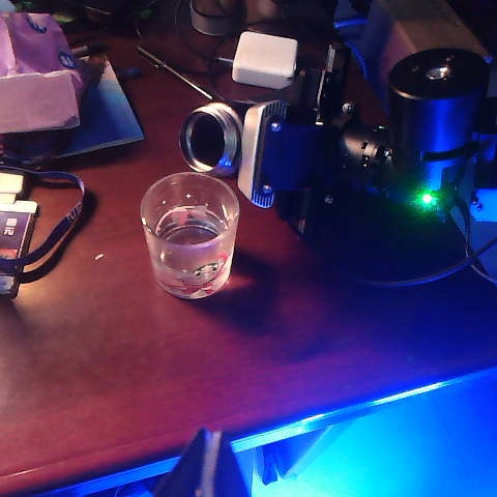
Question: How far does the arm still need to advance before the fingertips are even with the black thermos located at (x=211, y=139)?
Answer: 0.293 m

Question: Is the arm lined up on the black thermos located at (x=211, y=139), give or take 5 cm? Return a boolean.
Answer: true

